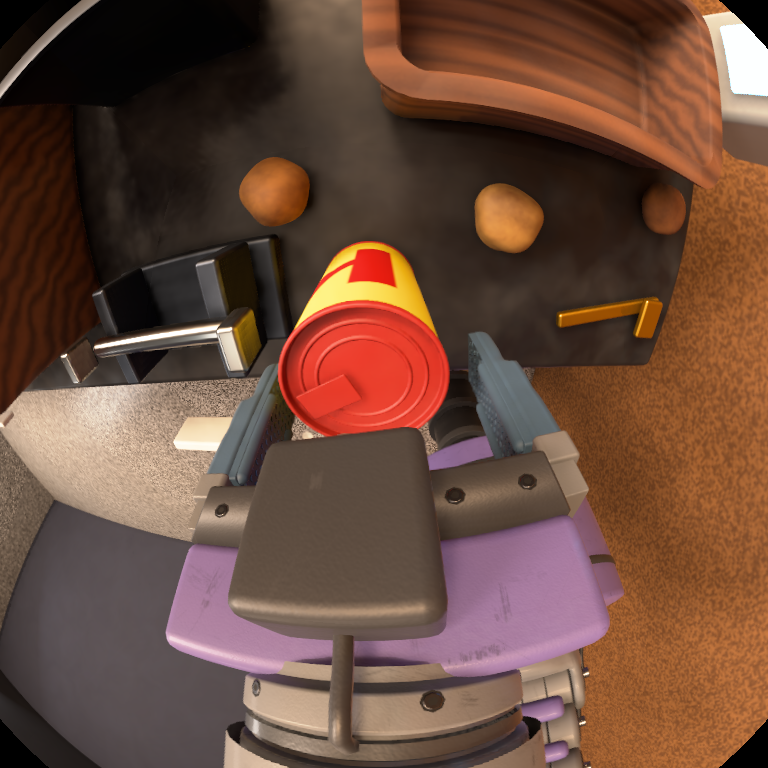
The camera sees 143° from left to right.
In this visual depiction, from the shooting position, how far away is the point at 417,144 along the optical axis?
15.9 centimetres

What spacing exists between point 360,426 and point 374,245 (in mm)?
122

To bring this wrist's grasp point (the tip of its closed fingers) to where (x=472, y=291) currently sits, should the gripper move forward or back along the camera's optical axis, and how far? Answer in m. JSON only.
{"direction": "forward", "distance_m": 0.065}

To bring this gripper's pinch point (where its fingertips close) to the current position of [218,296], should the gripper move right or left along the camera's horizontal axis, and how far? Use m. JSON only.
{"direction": "left", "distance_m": 0.090}

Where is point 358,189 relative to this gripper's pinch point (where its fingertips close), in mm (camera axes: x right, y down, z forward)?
(-14, -123, 19)

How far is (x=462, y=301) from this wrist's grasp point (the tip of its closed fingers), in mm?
111

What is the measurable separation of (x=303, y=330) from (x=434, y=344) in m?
0.049

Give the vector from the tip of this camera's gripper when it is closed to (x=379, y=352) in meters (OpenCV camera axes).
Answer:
(0.002, -0.005, -0.043)

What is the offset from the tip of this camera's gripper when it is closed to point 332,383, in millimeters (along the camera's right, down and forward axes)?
(-17, 7, -38)

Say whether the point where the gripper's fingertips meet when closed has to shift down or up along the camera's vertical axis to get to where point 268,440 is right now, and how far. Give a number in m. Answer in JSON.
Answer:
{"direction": "down", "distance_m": 0.031}

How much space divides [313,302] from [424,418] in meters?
0.068

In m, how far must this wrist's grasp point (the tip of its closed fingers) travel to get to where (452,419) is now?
0.480

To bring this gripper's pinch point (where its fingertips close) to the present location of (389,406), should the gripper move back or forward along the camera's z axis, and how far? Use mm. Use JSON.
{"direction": "back", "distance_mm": 28}

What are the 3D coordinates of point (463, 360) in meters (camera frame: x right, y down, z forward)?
(0.069, -0.020, 0.260)

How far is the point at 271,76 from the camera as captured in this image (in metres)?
0.121

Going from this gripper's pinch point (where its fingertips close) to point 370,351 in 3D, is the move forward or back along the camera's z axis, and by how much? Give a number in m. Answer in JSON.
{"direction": "back", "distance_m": 0.044}

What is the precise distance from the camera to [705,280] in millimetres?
400

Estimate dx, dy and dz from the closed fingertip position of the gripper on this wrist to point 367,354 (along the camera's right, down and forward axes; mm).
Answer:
(-3, -4, -43)

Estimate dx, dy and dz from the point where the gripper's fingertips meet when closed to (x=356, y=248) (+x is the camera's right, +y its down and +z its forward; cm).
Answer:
(-1.4, -8.0, 2.5)

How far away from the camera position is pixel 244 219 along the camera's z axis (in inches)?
7.24
